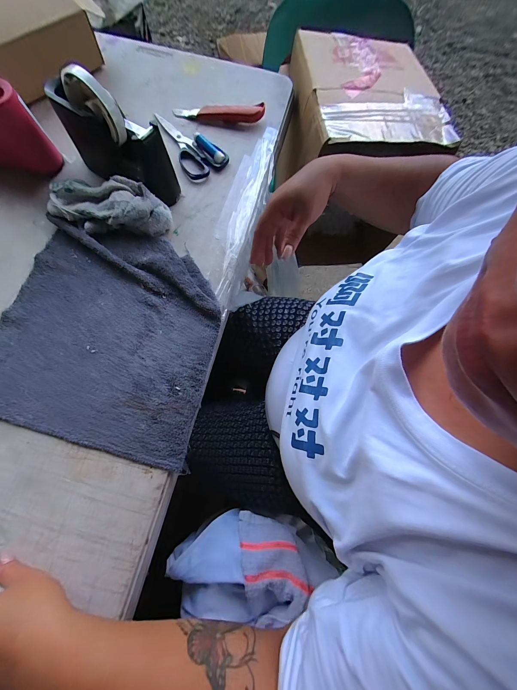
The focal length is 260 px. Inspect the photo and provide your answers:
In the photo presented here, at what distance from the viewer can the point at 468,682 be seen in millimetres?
122

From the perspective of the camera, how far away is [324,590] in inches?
8.83

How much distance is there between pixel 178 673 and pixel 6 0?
1.000 m

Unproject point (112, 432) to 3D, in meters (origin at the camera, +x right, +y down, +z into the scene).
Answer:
(-0.176, 0.105, 0.312)

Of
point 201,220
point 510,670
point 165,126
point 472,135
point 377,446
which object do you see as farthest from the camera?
point 472,135

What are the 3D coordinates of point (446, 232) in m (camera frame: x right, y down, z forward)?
(0.170, -0.102, 0.234)

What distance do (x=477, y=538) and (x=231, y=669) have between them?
0.229m

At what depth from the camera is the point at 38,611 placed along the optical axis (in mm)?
217

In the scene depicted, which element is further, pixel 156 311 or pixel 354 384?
pixel 156 311

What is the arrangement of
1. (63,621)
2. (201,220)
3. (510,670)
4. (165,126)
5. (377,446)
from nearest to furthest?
1. (510,670)
2. (377,446)
3. (63,621)
4. (201,220)
5. (165,126)

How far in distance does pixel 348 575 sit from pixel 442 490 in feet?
0.465

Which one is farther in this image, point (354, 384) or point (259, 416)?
point (259, 416)

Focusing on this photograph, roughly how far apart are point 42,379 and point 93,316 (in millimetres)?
99

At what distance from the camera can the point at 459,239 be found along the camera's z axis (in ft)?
0.698

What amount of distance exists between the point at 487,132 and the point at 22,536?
104.21 inches

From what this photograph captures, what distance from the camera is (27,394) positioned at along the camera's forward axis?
0.322 m

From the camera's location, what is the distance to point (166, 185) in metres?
0.412

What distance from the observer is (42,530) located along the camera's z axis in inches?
11.16

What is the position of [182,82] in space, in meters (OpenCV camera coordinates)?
(-0.160, -0.551, 0.545)

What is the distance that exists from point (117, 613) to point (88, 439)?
0.178m

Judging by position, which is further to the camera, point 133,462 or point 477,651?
point 133,462

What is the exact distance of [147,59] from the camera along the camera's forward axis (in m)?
0.527

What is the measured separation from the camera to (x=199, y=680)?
0.673ft
